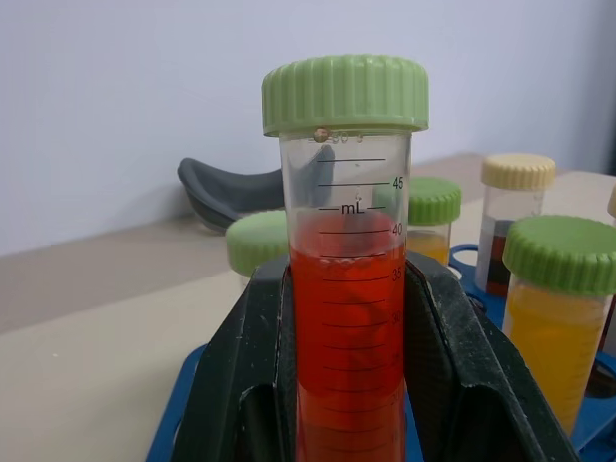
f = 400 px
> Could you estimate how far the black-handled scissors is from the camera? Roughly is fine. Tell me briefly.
I can't see the black-handled scissors here.
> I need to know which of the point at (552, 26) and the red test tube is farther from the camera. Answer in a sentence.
Between the point at (552, 26) and the red test tube, the more distant from the lens is the point at (552, 26).
